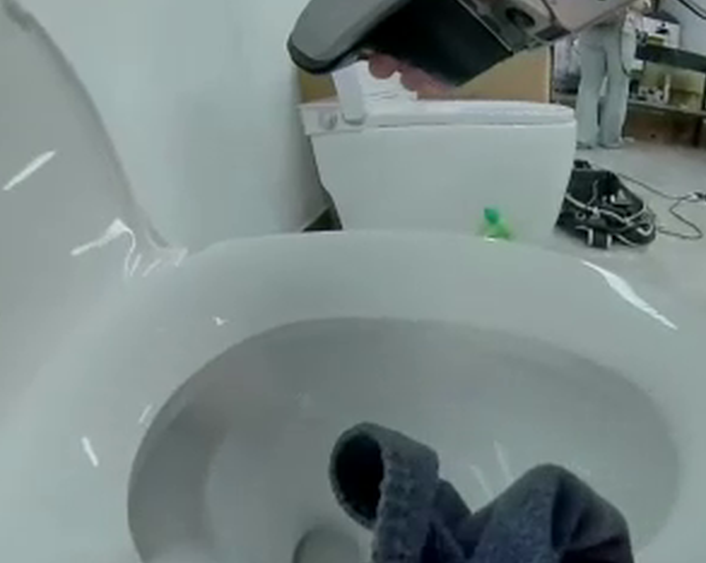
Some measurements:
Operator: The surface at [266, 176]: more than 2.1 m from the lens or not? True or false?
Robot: False.
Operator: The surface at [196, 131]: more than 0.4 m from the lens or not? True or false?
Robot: True.
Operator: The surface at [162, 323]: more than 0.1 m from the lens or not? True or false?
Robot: True.
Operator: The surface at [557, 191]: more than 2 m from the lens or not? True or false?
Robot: False.
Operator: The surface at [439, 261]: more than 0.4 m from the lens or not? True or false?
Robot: False.
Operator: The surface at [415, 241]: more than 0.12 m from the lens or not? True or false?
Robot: True.
